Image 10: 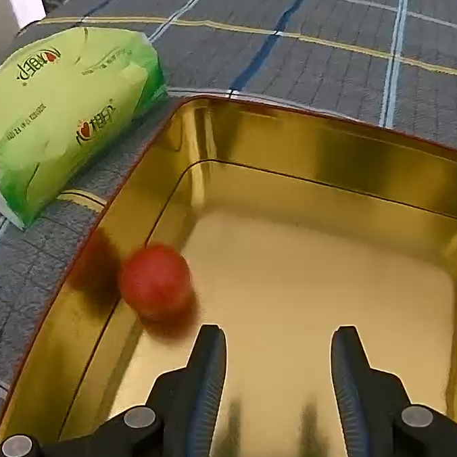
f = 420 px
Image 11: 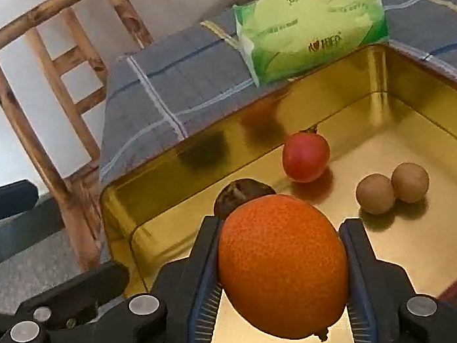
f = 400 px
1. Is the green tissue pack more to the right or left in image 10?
Left
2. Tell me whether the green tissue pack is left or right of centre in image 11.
Right
